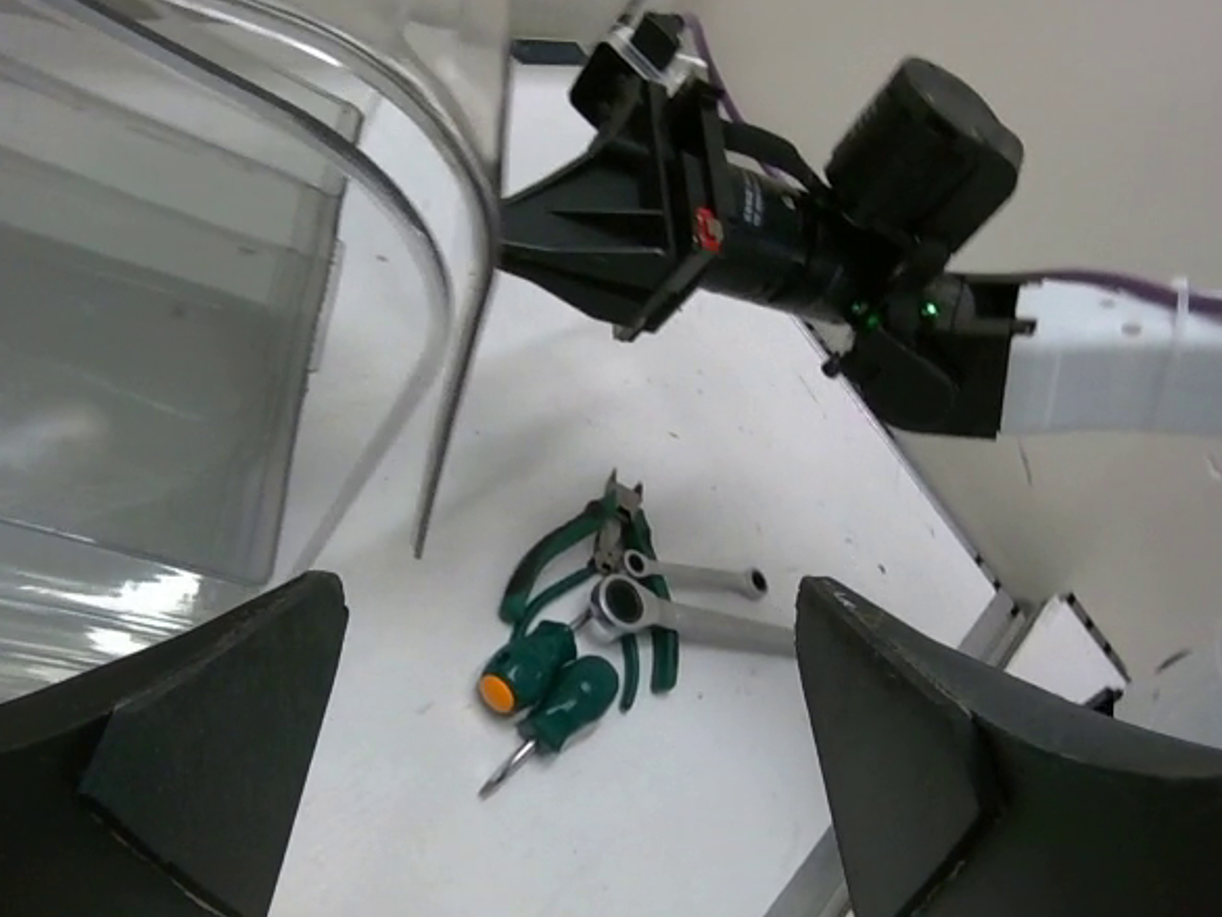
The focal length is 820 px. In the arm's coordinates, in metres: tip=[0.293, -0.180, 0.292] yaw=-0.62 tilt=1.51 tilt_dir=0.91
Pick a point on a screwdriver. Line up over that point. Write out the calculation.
Screwdriver: at (583, 690)
Spot straight below the gripper: (238, 865)
Gap right in the picture ≈ 0.151 m
Gap up in the picture ≈ 0.102 m
Picture right, in the arm's axes = (cos(yaw), sin(yaw)) = (cos(-0.62), sin(-0.62)) = (0.814, -0.581)
Picture up, in the arm's axes = (-sin(yaw), cos(yaw)) = (0.581, 0.814)
Move = gap right × picture right + gap up × picture up = 0.151 × (0.814, -0.581) + 0.102 × (0.581, 0.814) = (0.182, -0.005) m
New position = tip + move = (0.293, -0.180) + (0.182, -0.005) = (0.475, -0.185) m
Distance to move = √(0.182² + (-0.005)²) = 0.182 m
Lined up before the move (within 0.02 m)? 0.182 ≥ 0.02, so no
